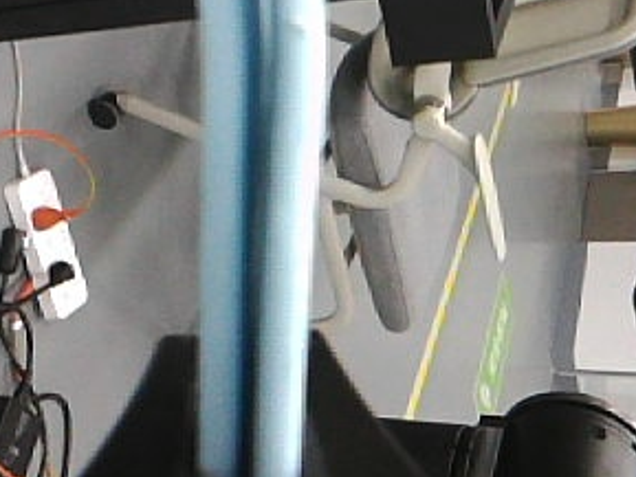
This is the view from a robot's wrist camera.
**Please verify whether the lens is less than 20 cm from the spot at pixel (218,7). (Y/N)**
Y

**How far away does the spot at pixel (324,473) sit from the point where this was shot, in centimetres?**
~9.0 cm

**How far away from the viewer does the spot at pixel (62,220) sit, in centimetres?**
~162.1 cm

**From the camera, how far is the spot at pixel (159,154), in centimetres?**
~197.5 cm

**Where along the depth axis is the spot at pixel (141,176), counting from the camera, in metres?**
~1.915 m

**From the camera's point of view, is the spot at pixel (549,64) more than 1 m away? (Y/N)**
Y

